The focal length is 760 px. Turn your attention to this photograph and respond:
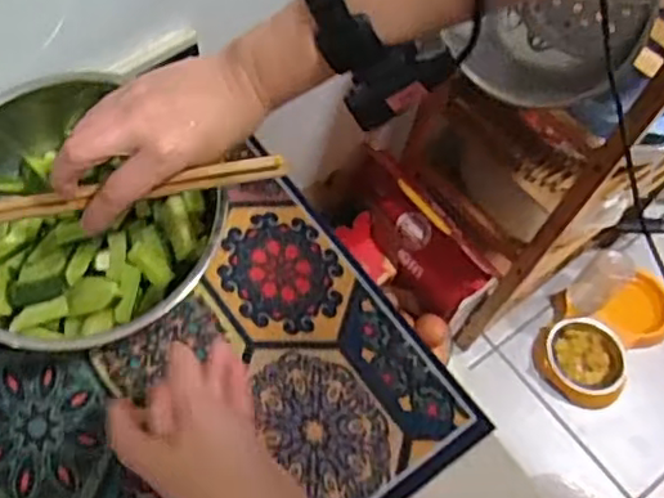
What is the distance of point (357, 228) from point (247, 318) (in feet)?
2.139

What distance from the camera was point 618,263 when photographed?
127.0 cm

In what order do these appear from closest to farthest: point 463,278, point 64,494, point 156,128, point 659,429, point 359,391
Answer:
point 156,128 → point 64,494 → point 359,391 → point 463,278 → point 659,429

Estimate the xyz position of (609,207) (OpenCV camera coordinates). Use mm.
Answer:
(356, -60, 1063)

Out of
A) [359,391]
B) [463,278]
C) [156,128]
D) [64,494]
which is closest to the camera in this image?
[156,128]

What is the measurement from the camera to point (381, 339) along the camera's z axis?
1.890 ft

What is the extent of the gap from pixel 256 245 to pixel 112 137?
0.618 ft

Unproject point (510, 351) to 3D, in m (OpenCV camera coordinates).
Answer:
(0.293, 0.167, 1.395)

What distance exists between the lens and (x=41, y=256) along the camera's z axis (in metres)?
0.542

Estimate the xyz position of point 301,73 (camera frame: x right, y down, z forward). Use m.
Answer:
(-0.019, -0.108, 0.458)

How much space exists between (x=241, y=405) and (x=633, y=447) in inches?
40.73

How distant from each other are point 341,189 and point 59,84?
62.0 centimetres

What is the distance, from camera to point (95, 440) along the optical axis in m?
0.522

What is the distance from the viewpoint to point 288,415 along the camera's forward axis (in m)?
0.546

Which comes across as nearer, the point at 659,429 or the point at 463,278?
the point at 463,278

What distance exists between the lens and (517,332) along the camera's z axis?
140.9 centimetres

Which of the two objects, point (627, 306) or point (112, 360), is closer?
point (112, 360)

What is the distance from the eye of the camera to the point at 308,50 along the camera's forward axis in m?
0.448

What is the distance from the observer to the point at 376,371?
1.856 feet

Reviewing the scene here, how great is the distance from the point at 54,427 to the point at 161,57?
0.298m

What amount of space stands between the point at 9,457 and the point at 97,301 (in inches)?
4.59

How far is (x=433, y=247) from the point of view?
3.601 feet
